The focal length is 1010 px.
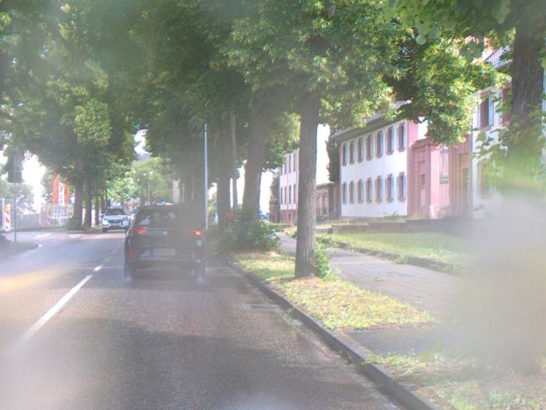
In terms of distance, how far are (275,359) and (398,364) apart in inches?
53.5

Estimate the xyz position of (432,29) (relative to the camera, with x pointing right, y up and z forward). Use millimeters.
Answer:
(1323, 1390, 8593)

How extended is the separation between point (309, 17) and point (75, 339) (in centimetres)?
940

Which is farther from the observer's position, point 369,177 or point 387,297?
point 369,177

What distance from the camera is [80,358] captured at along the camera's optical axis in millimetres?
9829

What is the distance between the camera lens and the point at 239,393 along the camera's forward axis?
815 cm

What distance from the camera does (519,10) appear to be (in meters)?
8.36

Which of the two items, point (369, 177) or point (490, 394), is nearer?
point (490, 394)

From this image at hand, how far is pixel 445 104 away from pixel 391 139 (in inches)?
1564

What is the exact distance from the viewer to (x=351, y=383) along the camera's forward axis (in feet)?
29.2

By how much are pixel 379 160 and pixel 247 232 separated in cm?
4182

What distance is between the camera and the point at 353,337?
37.2 ft

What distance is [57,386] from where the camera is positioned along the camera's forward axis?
326 inches

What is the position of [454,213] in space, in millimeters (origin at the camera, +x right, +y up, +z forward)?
(8732, -398, 50100)

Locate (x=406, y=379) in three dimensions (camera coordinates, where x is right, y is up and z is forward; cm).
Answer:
(111, -138, 856)

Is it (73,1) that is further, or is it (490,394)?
(73,1)

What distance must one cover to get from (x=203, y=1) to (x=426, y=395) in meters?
19.2

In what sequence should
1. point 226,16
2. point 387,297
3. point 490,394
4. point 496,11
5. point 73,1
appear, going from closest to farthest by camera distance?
point 490,394, point 496,11, point 387,297, point 226,16, point 73,1

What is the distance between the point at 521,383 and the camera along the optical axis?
804 centimetres

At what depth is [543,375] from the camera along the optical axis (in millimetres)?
8182

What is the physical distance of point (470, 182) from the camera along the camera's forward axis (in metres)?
50.3

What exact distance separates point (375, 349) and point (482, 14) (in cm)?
342

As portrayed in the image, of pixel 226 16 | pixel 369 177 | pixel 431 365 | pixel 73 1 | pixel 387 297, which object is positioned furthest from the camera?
pixel 369 177
